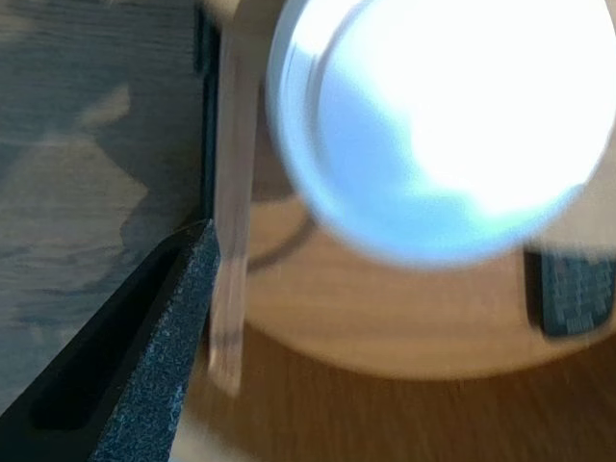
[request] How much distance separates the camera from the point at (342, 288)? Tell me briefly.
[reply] The point at (342, 288) sits about 343 mm away.
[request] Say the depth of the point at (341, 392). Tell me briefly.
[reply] It's about 348 mm away.
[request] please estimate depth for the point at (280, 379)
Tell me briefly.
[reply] I'd estimate 325 mm.
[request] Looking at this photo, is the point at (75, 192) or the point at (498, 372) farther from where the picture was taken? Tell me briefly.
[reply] The point at (75, 192), I'd say.
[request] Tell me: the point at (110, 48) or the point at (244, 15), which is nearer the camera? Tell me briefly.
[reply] The point at (244, 15), by the look of it.
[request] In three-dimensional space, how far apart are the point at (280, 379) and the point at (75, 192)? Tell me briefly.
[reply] 573 mm
